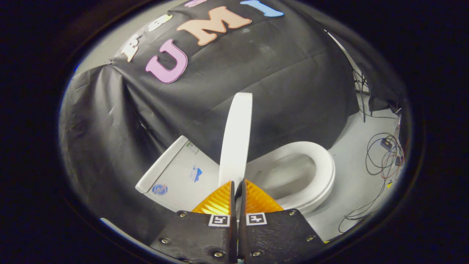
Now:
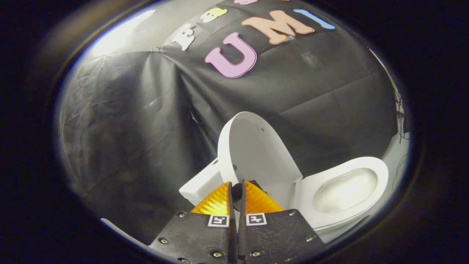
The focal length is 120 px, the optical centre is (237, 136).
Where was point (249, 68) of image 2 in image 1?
[182, 72]
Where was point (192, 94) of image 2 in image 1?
[137, 103]
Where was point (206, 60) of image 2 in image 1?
[147, 69]
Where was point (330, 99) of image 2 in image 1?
[259, 90]
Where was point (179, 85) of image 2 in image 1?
[126, 97]
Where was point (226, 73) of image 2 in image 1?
[163, 79]
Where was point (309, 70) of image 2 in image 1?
[236, 65]
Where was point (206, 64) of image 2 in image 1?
[147, 72]
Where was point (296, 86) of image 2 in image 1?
[224, 82]
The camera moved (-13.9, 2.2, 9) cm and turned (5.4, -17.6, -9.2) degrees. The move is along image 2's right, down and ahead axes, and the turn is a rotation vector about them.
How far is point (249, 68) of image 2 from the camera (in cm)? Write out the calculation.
Match in image 1: (182, 72)
Lens distortion: too large to triangulate
Estimated depth ≈ 56.3 cm
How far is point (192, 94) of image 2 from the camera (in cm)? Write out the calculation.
Match in image 1: (137, 103)
Lens distortion: too large to triangulate
Estimated depth ≈ 71.8 cm
